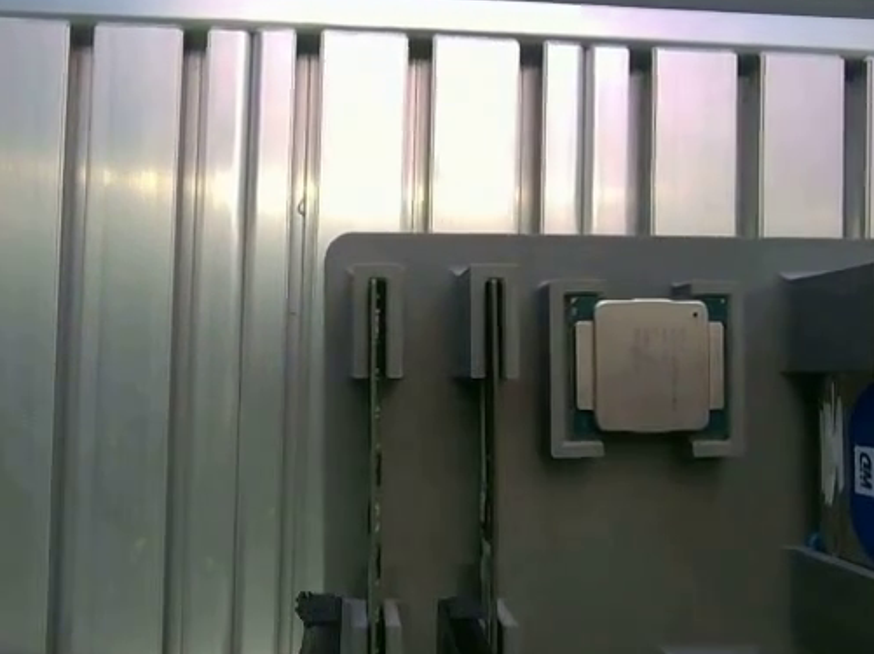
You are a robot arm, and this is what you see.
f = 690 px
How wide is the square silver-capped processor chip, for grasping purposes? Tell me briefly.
Looks like 3.8 cm.

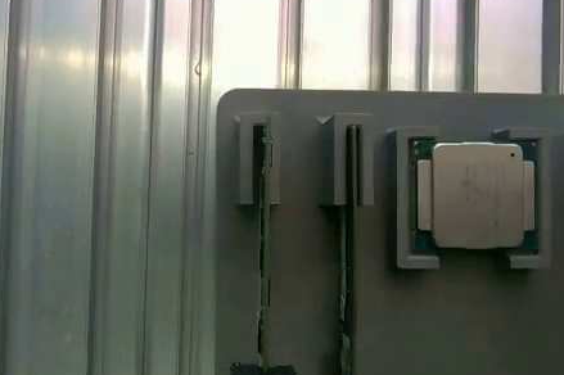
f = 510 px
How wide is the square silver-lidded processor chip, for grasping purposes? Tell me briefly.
Looks like 3.8 cm.

